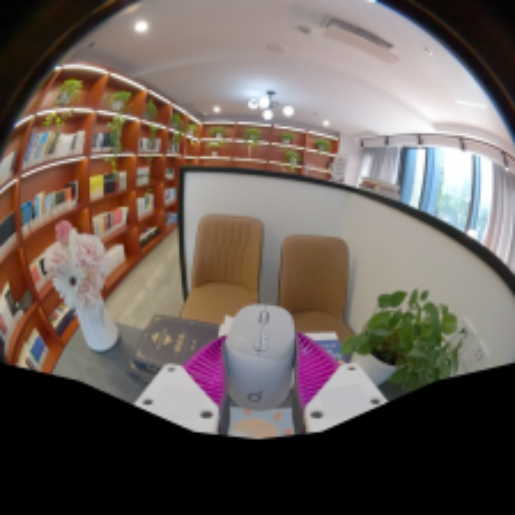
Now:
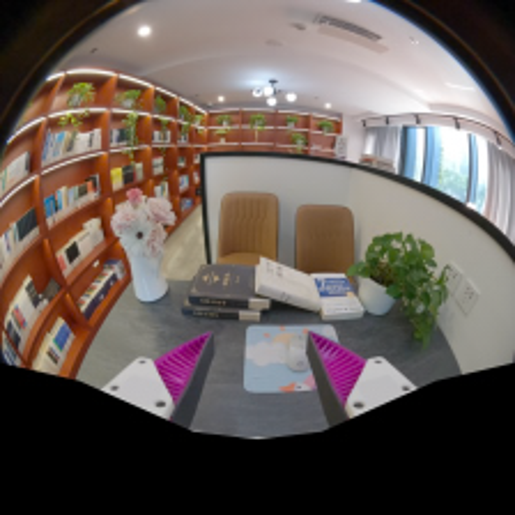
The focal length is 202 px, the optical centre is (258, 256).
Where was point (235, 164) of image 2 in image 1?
[217, 181]
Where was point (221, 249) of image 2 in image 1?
[196, 278]
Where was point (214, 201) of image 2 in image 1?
[192, 223]
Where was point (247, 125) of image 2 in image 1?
[240, 139]
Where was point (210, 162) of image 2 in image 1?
[190, 178]
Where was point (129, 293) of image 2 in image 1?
[80, 335]
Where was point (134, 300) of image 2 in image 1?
[84, 344]
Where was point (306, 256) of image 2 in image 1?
[291, 294]
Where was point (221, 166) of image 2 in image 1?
[203, 184]
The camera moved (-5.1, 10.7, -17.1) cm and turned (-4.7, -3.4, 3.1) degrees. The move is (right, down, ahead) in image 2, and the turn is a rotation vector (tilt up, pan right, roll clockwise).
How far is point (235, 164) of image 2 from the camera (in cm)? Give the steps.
Match in image 1: (217, 181)
Lens distortion: too large to triangulate
Depth by eye ≈ 134.4 cm
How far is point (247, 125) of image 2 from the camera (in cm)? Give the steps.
Match in image 1: (240, 139)
Lens distortion: too large to triangulate
Depth by eye ≈ 382.2 cm
